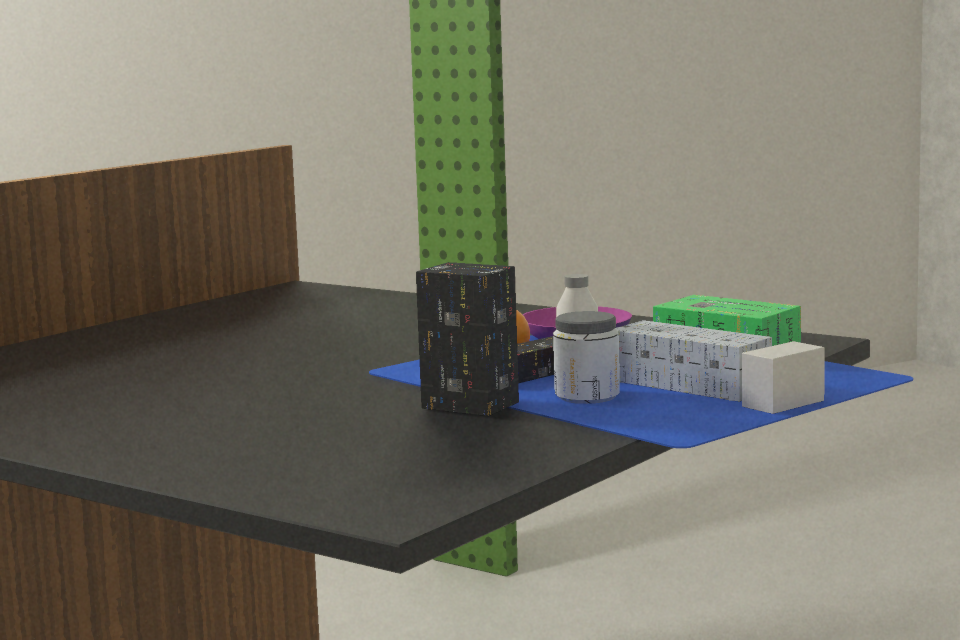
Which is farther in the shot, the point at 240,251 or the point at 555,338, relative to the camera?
the point at 240,251

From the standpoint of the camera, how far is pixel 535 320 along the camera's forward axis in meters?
2.348

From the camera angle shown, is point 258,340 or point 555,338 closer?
point 555,338

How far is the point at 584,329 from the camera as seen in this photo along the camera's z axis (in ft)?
6.353

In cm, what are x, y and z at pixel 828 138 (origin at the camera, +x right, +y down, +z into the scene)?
(112.5, -58.6, 528.5)

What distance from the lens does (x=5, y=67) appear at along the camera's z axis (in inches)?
155.14

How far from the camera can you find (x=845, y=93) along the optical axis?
5293 mm

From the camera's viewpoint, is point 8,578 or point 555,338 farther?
point 8,578

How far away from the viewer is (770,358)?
73.59 inches

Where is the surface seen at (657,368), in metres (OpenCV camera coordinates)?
(0.218, 0.060, 2.013)

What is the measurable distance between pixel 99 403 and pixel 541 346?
56.3cm

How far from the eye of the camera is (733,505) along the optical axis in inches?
161.60

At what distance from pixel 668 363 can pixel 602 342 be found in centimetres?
10.8

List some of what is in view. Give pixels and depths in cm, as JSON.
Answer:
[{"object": "jar", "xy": [586, 357], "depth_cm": 193.9}]

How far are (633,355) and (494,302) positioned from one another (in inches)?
8.91

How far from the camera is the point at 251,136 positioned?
4285 mm

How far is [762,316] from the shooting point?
6.896 feet

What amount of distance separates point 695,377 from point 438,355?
313mm
